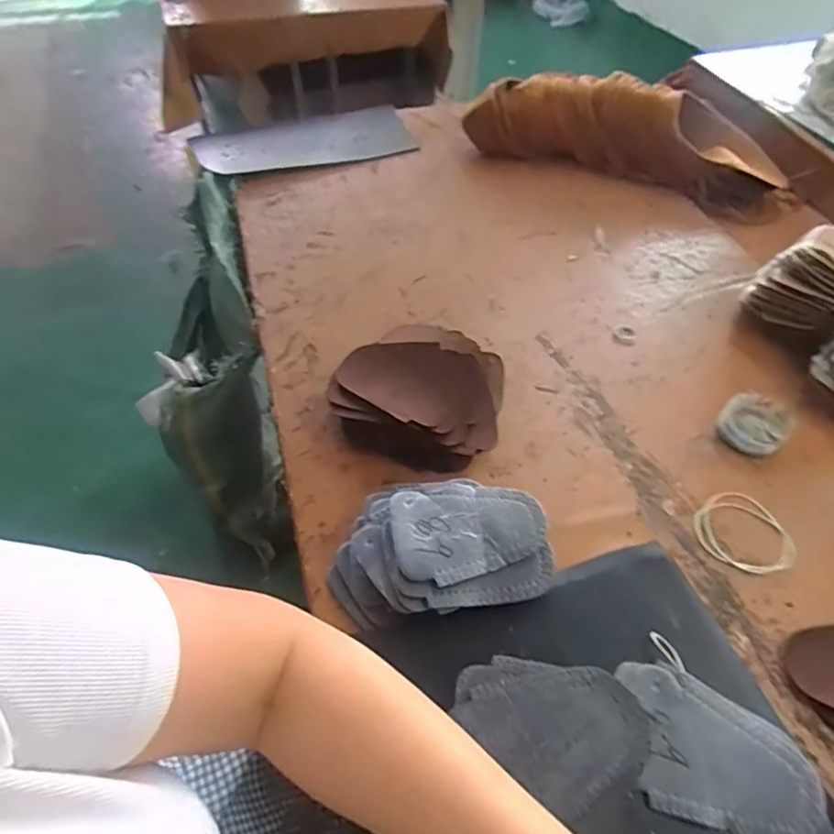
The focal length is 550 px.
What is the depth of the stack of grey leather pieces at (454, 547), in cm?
46.8
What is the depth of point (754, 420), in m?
0.56
